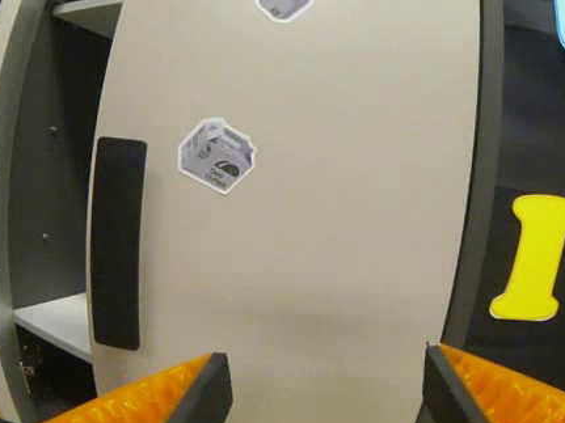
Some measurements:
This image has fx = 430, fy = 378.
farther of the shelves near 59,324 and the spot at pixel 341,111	shelves near 59,324
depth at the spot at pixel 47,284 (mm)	521
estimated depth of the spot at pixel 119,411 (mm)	103
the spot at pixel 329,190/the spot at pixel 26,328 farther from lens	spot at pixel 26,328
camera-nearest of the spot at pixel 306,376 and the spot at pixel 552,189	spot at pixel 306,376
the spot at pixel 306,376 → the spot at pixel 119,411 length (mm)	215
